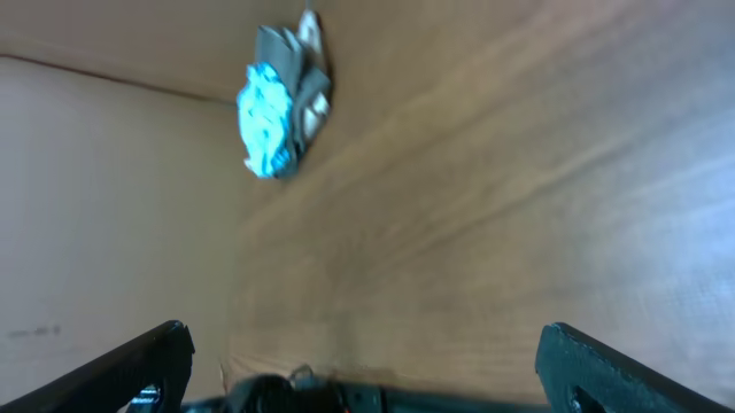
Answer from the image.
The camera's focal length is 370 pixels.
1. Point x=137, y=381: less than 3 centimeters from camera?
nope
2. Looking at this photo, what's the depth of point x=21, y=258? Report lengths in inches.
29.9 inches
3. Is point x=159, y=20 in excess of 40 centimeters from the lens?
yep
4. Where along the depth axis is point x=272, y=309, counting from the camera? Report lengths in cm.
77.0 centimeters
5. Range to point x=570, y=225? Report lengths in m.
0.317 meters
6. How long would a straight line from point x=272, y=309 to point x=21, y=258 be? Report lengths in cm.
52.7 centimeters
